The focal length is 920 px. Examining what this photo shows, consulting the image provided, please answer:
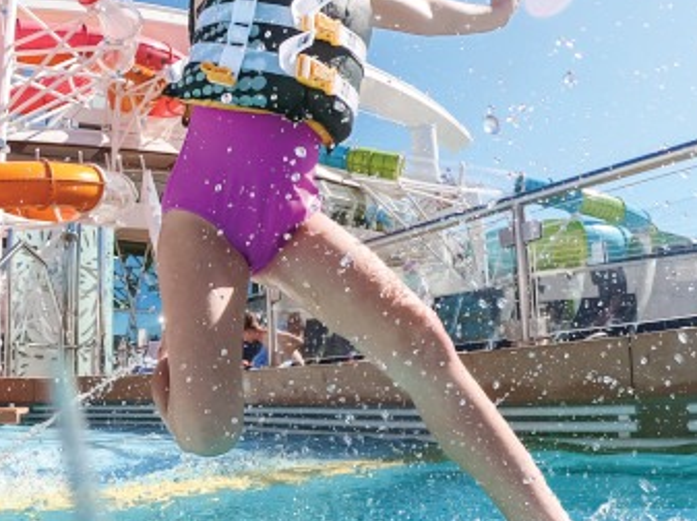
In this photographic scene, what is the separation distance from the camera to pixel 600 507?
3088 millimetres

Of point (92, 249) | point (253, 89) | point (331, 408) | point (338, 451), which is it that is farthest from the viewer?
point (92, 249)

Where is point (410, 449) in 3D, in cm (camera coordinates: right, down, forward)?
(36, 113, 560)

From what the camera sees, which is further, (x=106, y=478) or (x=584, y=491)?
(x=106, y=478)

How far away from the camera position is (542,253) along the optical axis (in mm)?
5929

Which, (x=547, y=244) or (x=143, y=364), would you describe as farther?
(x=143, y=364)

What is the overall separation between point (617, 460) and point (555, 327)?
1.58 meters

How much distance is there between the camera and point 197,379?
7.41ft

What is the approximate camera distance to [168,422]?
2396 millimetres

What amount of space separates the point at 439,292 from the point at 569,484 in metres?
3.35

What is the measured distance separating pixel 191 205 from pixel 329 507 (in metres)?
1.45

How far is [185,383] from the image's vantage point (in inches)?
89.2

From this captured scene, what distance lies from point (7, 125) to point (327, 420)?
1442 cm

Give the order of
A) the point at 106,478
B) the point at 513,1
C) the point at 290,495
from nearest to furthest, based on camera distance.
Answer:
the point at 513,1 → the point at 290,495 → the point at 106,478

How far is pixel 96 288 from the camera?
1200cm

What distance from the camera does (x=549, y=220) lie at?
19.4ft

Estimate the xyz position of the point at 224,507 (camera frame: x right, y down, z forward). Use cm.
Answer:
(-46, 91, 338)

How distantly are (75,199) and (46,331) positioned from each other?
3089mm

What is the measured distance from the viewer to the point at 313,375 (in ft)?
24.1

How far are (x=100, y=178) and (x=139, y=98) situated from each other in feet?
28.0

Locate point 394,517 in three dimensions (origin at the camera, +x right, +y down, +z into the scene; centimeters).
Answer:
(14, 83, 301)

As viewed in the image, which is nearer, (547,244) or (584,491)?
(584,491)

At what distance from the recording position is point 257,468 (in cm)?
493
